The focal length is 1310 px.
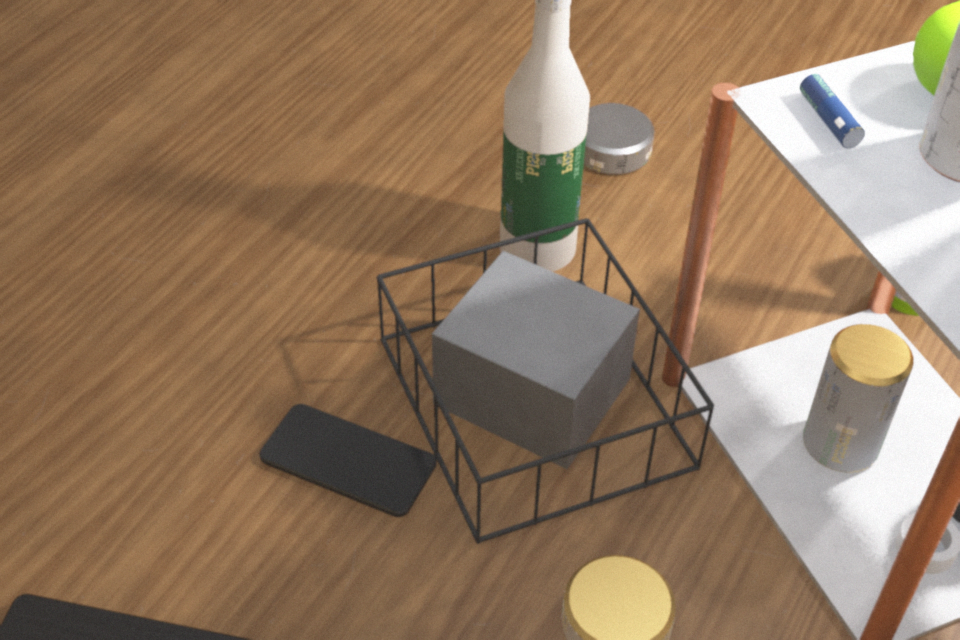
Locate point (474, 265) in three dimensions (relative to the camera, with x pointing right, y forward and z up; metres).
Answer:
(-0.005, 1.285, 0.054)

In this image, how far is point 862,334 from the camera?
1054 mm

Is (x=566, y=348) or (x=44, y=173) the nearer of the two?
(x=566, y=348)

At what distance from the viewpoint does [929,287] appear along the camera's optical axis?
0.819m

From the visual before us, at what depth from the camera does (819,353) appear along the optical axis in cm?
120.3

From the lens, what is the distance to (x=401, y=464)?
1.109 meters

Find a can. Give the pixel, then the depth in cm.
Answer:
[857,397], 103.8 cm

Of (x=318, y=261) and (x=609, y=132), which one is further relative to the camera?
(x=609, y=132)

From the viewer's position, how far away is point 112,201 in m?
1.342

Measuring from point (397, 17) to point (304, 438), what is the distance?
0.646 meters

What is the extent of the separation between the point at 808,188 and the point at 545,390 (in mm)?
283

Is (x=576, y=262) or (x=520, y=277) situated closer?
(x=520, y=277)

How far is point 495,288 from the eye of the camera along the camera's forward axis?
1.131m

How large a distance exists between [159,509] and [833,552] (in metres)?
0.553

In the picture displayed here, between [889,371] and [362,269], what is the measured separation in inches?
20.14

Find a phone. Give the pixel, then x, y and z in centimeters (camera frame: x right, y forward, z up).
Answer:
(349, 459), at (-11.1, 111.2, -11.8)

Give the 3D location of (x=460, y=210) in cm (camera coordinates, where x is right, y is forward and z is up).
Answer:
(-2.0, 133.9, 11.2)

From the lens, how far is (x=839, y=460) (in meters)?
1.097

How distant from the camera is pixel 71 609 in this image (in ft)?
3.301
